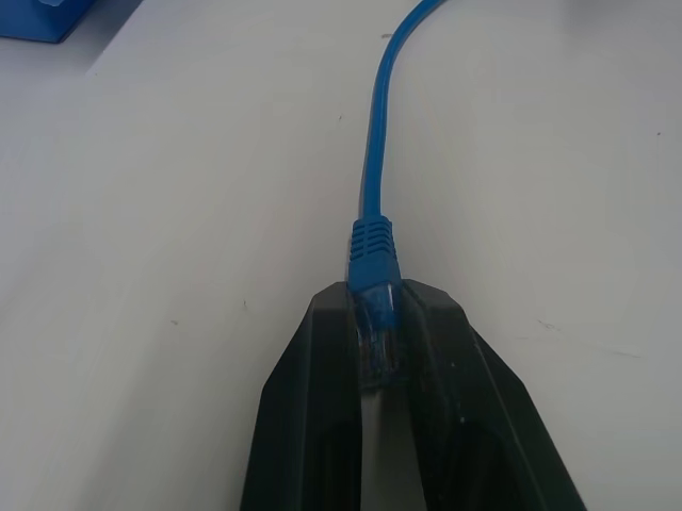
> Is it the spot at (151, 356) or the spot at (360, 166) that's farther from the camera?
the spot at (360, 166)
> Looking at this photo, would you say the spot at (266, 299) is nearer to the camera than the spot at (525, 418)?
no
> distance camera the spot at (514, 408)
6.2 centimetres
> The spot at (451, 261) — depth?
10.7 centimetres
> depth from camera for the spot at (100, 343)
10.4 centimetres
